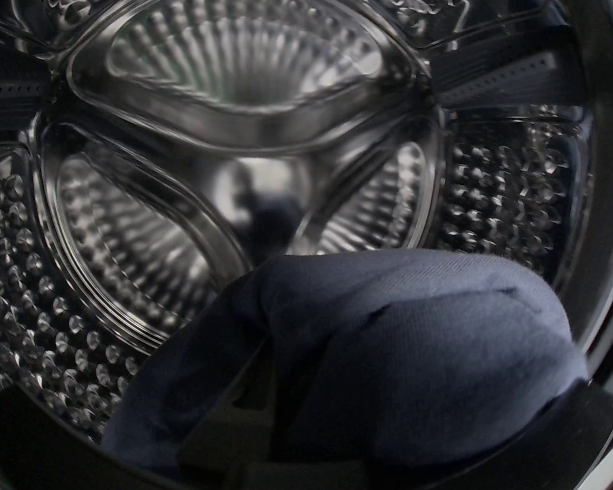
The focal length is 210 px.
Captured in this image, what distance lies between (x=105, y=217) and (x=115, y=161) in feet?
0.187

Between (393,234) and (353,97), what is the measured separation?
18.3cm

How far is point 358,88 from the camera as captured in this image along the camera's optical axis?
16.7 centimetres

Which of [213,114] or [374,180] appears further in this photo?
[374,180]

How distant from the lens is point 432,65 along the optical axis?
164 millimetres

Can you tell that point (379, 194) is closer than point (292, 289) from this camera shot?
No

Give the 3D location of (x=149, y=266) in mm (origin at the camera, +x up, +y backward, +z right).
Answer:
(-24, -163, -148)

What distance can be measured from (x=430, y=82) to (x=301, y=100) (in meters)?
0.175

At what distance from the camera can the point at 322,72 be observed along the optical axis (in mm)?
150

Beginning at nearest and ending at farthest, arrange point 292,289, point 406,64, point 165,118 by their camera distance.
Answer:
point 292,289 < point 165,118 < point 406,64

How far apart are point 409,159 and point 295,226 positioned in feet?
0.577

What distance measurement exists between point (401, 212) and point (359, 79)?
0.571ft

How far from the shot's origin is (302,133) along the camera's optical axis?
0.157 meters

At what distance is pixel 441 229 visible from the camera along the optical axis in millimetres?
263

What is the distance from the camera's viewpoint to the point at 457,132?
21.6 centimetres

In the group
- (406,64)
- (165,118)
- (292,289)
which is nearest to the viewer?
(292,289)

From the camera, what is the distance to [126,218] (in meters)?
0.146

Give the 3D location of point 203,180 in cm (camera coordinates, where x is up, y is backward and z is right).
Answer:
(5.3, -15.3, -8.6)

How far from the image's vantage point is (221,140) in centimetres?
14.4

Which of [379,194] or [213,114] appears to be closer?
[213,114]

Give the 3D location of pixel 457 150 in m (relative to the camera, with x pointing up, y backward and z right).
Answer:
(0.123, -0.225, 0.209)

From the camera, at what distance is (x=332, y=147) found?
0.558 feet

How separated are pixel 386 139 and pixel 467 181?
138 millimetres
